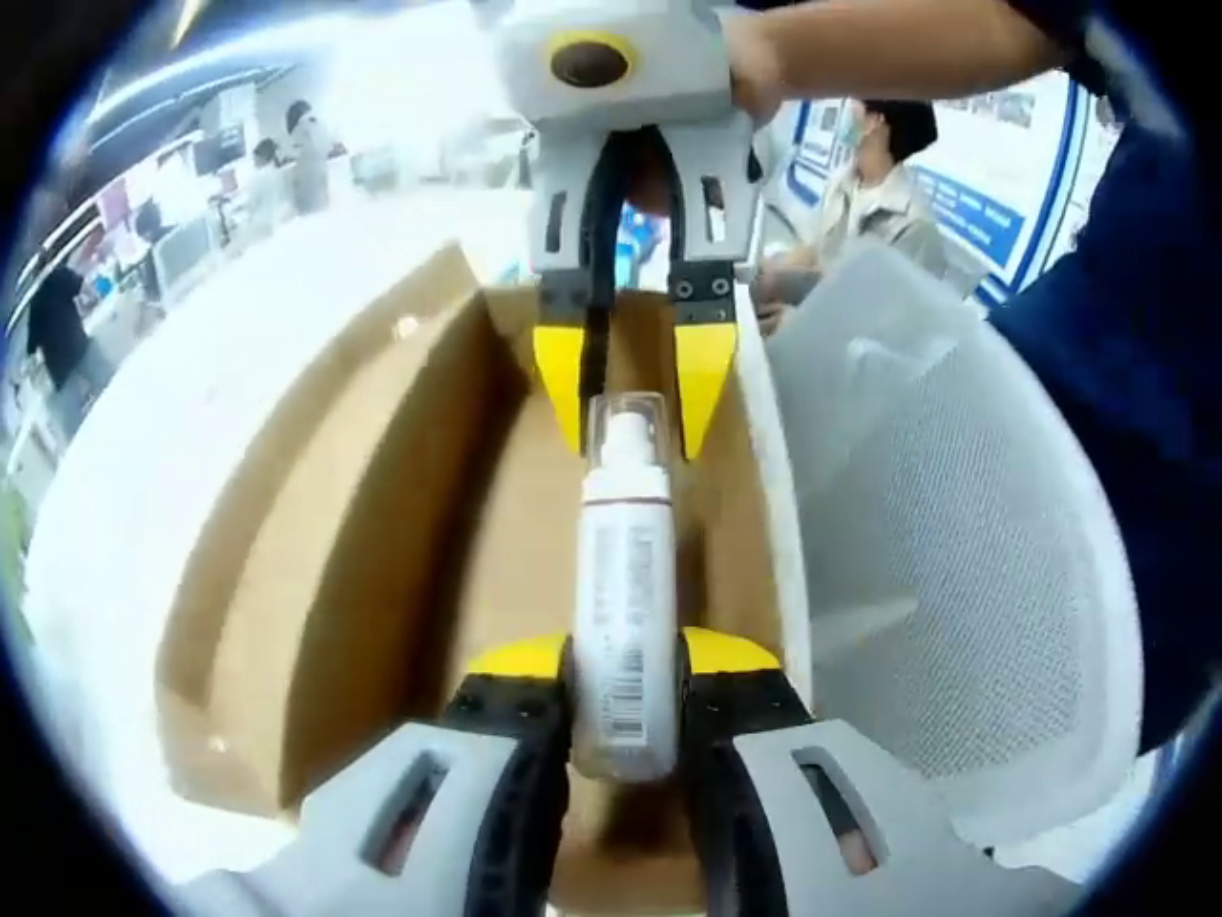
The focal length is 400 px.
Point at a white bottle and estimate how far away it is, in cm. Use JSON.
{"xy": [625, 686], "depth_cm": 9.2}
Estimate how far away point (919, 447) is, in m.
0.217
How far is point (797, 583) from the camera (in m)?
0.223
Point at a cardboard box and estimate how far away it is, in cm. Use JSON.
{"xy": [388, 535], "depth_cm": 15.0}
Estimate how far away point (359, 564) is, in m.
0.128
